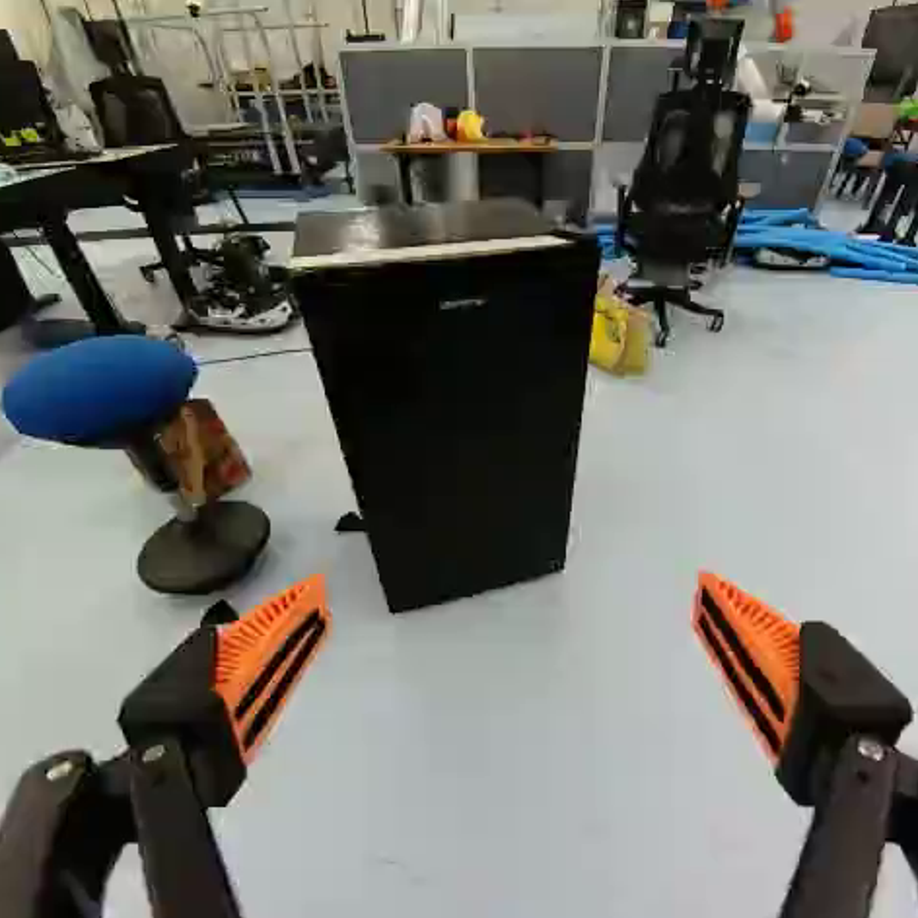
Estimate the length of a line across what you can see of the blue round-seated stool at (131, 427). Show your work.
Physical size: about 58.2 cm
Edges: (64, 346), (249, 569)
Size in pixels = sqrt((249 - 64)^2 + (569 - 346)^2) = 290 px
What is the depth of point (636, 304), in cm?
240.9
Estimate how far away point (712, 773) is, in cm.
84.3
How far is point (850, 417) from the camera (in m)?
1.74
